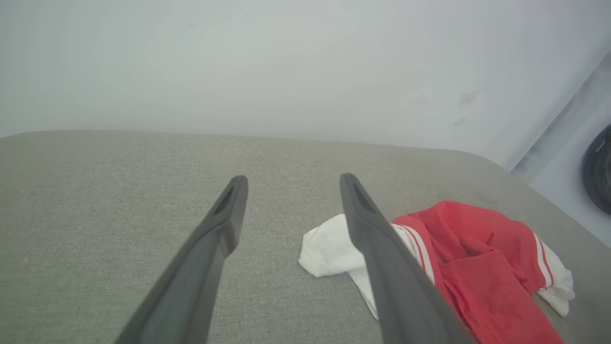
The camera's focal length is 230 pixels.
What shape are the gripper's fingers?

They are long and narrow, with rounded tips.

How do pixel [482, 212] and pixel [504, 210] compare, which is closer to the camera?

Pixel [482, 212]

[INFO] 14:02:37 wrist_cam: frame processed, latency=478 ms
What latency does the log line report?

The log line reports a latency of 478 ms.

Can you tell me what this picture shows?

Two dark gripper fingers reach over a grey surface where a crumpled red and white cloth lies, with a pale wall behind.

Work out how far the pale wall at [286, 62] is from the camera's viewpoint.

Approx. 55.5 cm

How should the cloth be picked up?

Pinch a raised fold and lift gently.

